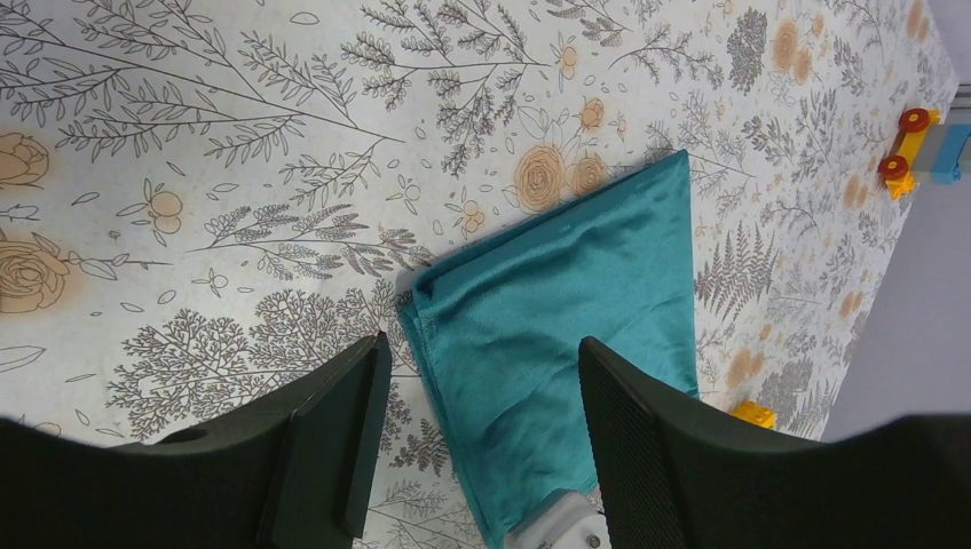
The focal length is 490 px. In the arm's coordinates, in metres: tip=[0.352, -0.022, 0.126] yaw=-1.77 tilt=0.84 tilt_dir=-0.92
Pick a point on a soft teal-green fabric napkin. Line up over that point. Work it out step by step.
Soft teal-green fabric napkin: pixel (581, 273)
Going straight down, the gripper lands at: (343, 265)
Offset right in the image ≈ 0.155 m
Offset up in the image ≈ -0.027 m
Image right, in the arm's axes = (cos(yaw), sin(yaw)) = (cos(-1.77), sin(-1.77)) = (-0.198, -0.980)
Image up, in the arm's axes = (-sin(yaw), cos(yaw)) = (0.980, -0.198)
Move = offset right * image right + offset up * image up = 0.155 * (-0.198, -0.980) + (-0.027) * (0.980, -0.198) = (-0.057, -0.147) m
Target = tip + move = (0.352, -0.022) + (-0.057, -0.147) = (0.295, -0.169) m
Distance to move = sqrt((-0.057)^2 + (-0.147)^2) = 0.158 m
Already lined up (within 0.02 m)? 0.158 >= 0.02, so no
